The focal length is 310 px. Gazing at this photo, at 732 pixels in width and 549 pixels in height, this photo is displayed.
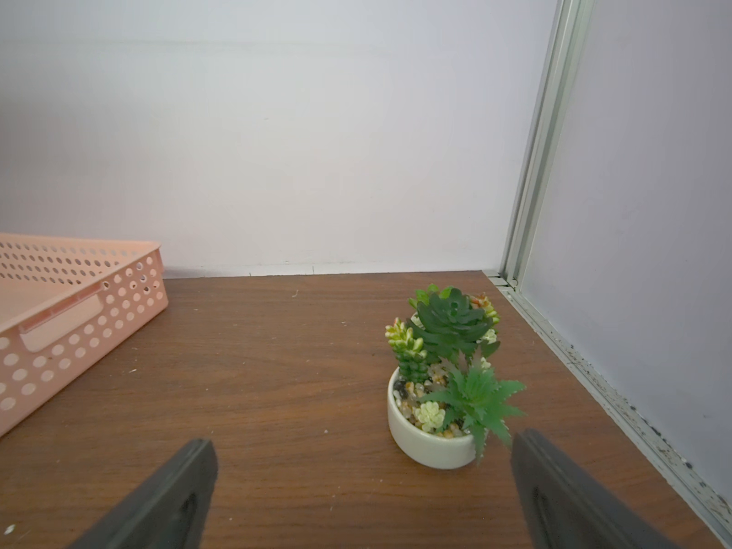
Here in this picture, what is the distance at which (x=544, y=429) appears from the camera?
0.267 m

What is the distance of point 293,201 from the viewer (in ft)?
1.549

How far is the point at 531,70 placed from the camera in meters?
0.453

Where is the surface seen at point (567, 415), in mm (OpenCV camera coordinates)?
(176, 115, 280)

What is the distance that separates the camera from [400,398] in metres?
0.241

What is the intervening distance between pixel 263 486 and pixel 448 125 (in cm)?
46.9

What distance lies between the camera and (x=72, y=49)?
1.197 feet

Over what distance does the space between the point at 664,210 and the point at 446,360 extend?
10.57 inches

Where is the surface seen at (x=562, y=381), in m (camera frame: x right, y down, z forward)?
(0.194, 0.099, 0.317)

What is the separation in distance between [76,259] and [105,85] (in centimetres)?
22.1

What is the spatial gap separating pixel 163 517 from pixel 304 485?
0.588 ft

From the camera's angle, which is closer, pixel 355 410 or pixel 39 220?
pixel 355 410

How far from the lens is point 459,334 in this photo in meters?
0.241

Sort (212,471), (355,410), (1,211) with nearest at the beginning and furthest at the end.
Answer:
(212,471), (355,410), (1,211)

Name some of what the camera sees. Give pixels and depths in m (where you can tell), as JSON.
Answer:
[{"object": "pink perforated basket", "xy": [42, 304]}, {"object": "white succulent pot", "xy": [432, 442], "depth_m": 0.216}]

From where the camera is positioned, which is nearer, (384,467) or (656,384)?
(384,467)

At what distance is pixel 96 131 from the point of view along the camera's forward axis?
0.405m

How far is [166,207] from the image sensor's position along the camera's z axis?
0.455m
